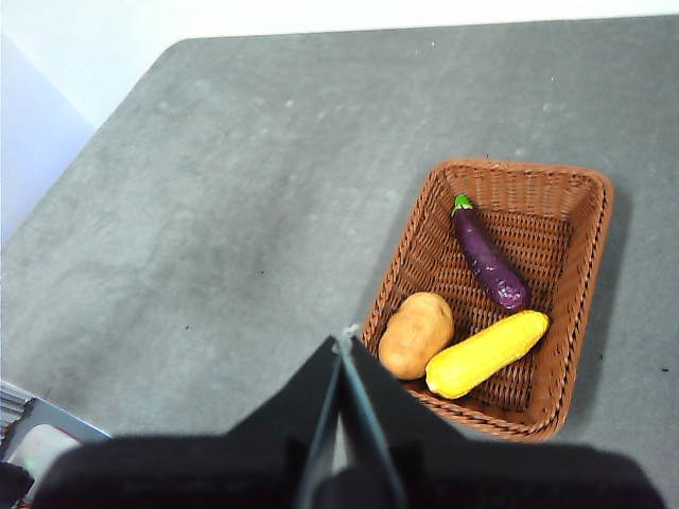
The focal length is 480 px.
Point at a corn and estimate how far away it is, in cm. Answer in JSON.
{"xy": [458, 368], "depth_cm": 42.4}
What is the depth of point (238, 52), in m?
0.964
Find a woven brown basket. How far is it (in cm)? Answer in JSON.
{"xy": [545, 212], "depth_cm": 53.8}
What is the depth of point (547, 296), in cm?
49.2
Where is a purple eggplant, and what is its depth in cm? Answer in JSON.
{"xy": [505, 286], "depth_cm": 46.3}
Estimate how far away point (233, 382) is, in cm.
56.2
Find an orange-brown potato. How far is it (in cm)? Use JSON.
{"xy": [420, 329], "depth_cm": 44.9}
